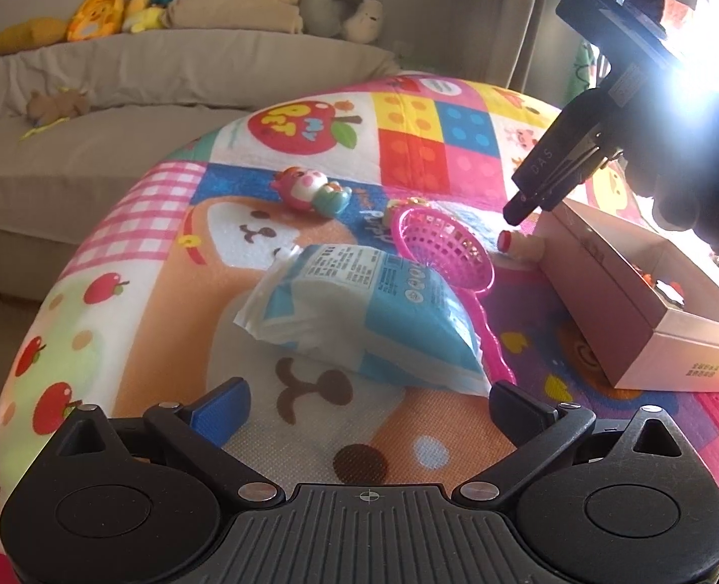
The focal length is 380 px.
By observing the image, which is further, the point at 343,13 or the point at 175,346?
the point at 343,13

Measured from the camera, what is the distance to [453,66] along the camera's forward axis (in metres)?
1.08

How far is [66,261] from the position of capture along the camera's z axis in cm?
64.6

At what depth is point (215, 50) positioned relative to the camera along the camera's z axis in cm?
94.8

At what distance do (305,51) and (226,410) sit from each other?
118.5 centimetres

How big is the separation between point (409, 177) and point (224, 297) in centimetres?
31.6

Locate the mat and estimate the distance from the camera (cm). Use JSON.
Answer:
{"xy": [246, 211], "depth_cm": 30.5}

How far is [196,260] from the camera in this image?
231 mm

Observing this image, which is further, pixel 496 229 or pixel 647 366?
pixel 496 229

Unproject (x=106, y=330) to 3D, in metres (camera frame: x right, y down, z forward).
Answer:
(-0.133, 0.020, 0.164)

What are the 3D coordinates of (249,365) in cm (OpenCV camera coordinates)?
(-5.2, 3.5, 17.2)

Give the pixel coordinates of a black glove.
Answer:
(709, 160)

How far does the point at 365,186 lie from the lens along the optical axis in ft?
1.36

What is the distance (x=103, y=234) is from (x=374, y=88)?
441 mm

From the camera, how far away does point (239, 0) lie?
90.8 cm

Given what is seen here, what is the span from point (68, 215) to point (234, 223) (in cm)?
59.4

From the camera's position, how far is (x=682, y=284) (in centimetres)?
31.3

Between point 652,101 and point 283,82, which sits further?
point 283,82

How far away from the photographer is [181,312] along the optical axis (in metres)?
0.19
